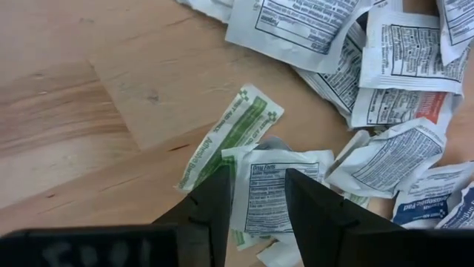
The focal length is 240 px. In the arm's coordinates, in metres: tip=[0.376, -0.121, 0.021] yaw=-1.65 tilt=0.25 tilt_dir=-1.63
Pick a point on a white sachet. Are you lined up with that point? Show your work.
White sachet: at (266, 194)
Going straight down, the gripper lands at: (257, 172)
Error right in the image ≈ 0.004 m
Error up in the image ≈ -0.012 m
Image right, in the arm's axes = (cos(yaw), sin(yaw)) = (cos(-1.65), sin(-1.65)) = (-0.079, -0.997)
Image up, in the arm's axes = (-sin(yaw), cos(yaw)) = (0.997, -0.079)
Move = error right · image right + error up · image up = 0.004 · (-0.079, -0.997) + (-0.012) · (0.997, -0.079) = (-0.012, -0.003) m
New position = tip + move = (0.376, -0.121) + (-0.012, -0.003) = (0.364, -0.124) m
Distance to move = √((-0.012)² + (-0.003)²) = 0.012 m
Lined up (within 0.02 m)? 0.012 < 0.02, so yes
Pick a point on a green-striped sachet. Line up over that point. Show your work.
Green-striped sachet: at (230, 137)
Going straight down, the gripper lands at: (257, 172)
Error right in the image ≈ -0.011 m
Error up in the image ≈ 0.017 m
Image right, in the arm's axes = (cos(yaw), sin(yaw)) = (cos(-1.65), sin(-1.65)) = (-0.079, -0.997)
Image up, in the arm's axes = (-sin(yaw), cos(yaw)) = (0.997, -0.079)
Move = error right · image right + error up · image up = -0.011 · (-0.079, -0.997) + 0.017 · (0.997, -0.079) = (0.018, 0.010) m
New position = tip + move = (0.376, -0.121) + (0.018, 0.010) = (0.394, -0.111) m
Distance to move = √(0.018² + 0.010²) = 0.021 m
Lined up to begin with (within 0.02 m)? 0.021 ≥ 0.02, so no
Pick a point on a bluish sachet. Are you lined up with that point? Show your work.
Bluish sachet: at (433, 210)
Going straight down, the gripper lands at: (257, 172)
Error right in the image ≈ 0.112 m
Error up in the image ≈ -0.037 m
Image right, in the arm's axes = (cos(yaw), sin(yaw)) = (cos(-1.65), sin(-1.65)) = (-0.079, -0.997)
Image up, in the arm's axes = (-sin(yaw), cos(yaw)) = (0.997, -0.079)
Move = error right · image right + error up · image up = 0.112 · (-0.079, -0.997) + (-0.037) · (0.997, -0.079) = (-0.046, -0.109) m
New position = tip + move = (0.376, -0.121) + (-0.046, -0.109) = (0.330, -0.230) m
Distance to move = √((-0.046)² + (-0.109)²) = 0.118 m
Lined up (within 0.02 m)? 0.118 ≥ 0.02, so no
